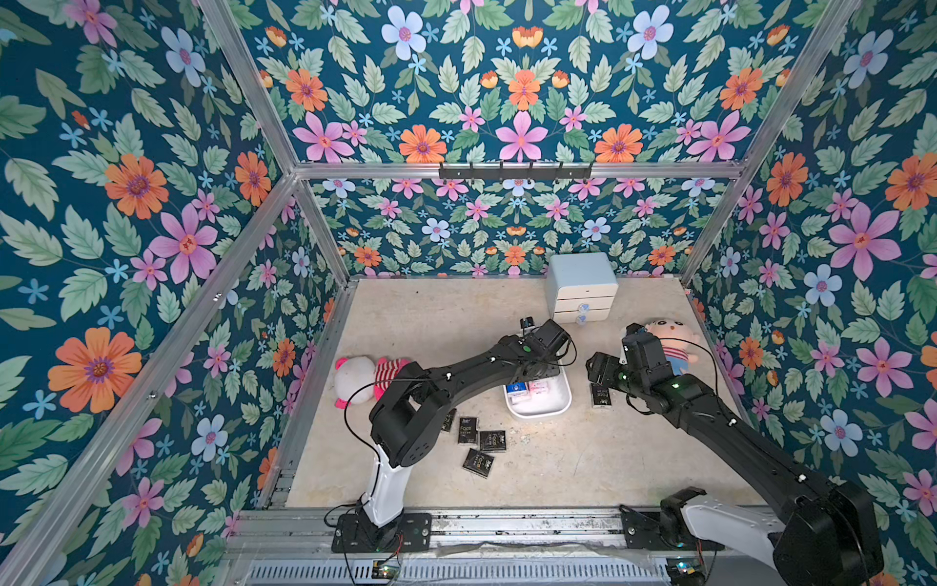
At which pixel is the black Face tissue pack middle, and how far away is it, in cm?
(467, 434), 86.7 cm
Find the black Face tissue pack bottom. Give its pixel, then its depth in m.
(477, 461), 0.825 m
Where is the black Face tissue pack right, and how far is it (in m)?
(495, 439), 0.856 m
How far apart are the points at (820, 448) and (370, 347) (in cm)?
111.6
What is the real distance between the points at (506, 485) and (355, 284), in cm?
80.8
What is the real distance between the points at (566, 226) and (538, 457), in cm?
67.9
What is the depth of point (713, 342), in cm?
111.9
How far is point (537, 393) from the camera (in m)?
0.94
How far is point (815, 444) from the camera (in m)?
0.77
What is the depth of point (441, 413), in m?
0.49
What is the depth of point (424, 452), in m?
0.53
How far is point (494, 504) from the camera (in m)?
0.79
